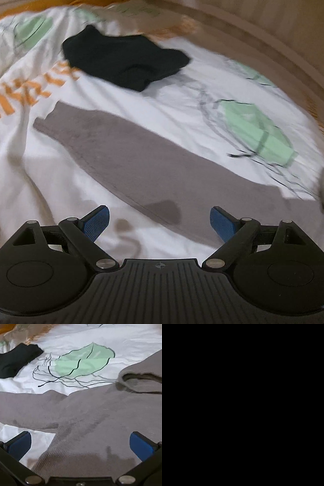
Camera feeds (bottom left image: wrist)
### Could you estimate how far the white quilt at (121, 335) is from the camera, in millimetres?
588 millimetres

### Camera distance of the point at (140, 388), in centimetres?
32 centimetres

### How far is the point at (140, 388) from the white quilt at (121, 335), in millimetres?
364 millimetres

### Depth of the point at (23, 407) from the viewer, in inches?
16 inches

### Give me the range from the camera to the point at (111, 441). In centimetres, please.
25 centimetres

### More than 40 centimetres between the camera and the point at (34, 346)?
yes

